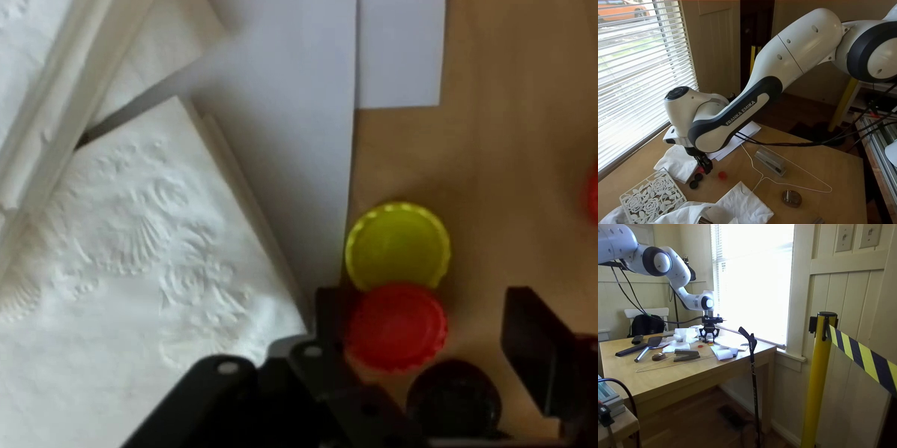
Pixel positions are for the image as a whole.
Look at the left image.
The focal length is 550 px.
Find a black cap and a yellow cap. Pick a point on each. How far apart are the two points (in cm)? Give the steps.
Black cap: at (454, 399), depth ≈ 17.8 cm
Yellow cap: at (398, 244), depth ≈ 16.2 cm
Difference in the image plane ≈ 5.4 cm
Depth difference = 17.8 - 16.2 = 1.6 cm
Distance = √(difference in the image plane² + depth difference²) = √(5.4² + 1.6²) = 5.6 cm
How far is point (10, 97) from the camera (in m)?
0.125
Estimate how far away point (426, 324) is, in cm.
15.8
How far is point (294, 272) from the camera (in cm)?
16.6
